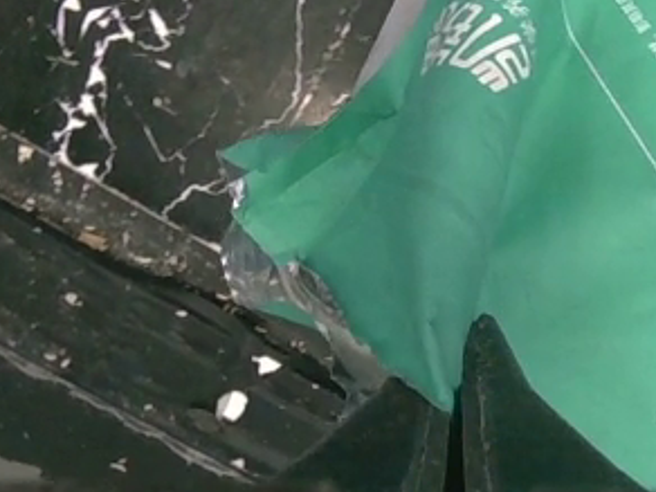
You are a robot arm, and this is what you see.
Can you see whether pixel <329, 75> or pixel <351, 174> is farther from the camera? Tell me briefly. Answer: Probably pixel <329, 75>.
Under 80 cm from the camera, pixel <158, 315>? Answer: yes
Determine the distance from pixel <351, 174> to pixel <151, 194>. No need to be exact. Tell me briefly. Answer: About 27 cm, straight-line.
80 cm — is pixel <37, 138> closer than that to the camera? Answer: yes
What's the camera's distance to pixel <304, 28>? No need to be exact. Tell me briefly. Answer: 38 cm, roughly.
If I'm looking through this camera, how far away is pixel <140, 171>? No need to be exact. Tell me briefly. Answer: Estimated at 41 cm.
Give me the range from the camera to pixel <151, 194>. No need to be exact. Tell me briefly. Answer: It's roughly 42 cm from the lens.
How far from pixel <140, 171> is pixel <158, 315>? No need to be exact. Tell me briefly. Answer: About 7 cm, straight-line.
